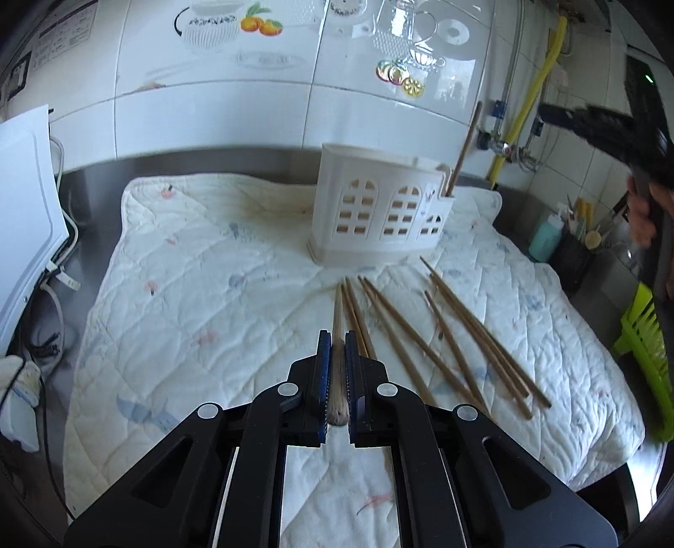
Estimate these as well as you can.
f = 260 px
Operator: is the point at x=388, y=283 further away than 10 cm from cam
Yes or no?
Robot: yes
